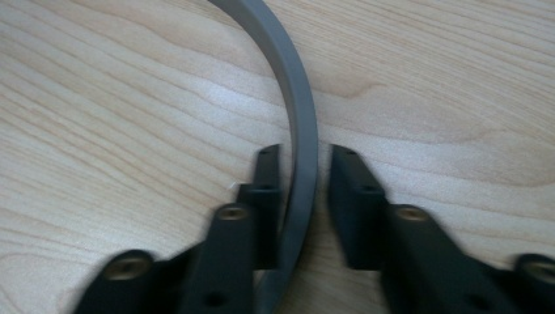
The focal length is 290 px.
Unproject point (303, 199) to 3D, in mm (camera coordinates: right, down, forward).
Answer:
(8, 13, 86)

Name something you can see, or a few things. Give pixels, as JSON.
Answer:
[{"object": "grey ring", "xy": [303, 118]}]

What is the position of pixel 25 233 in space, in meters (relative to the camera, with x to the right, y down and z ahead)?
(-0.097, 0.030, 0.109)

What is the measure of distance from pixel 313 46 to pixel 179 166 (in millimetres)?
82

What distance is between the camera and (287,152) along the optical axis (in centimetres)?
10.6

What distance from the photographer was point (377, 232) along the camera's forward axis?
0.074 metres

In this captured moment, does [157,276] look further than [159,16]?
No

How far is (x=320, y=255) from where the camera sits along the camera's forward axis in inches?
4.19

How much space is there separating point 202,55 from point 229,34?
17 millimetres

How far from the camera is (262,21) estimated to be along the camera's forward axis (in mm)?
104

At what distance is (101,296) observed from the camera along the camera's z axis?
0.168 ft

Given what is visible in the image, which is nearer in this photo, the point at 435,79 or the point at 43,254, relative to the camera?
the point at 43,254

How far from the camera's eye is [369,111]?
124 millimetres

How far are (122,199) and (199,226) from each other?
33mm

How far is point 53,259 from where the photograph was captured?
10.6 centimetres

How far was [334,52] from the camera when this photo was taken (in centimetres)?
13.2

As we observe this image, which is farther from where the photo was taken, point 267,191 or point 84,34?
point 84,34

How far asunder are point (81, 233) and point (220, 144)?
0.063m
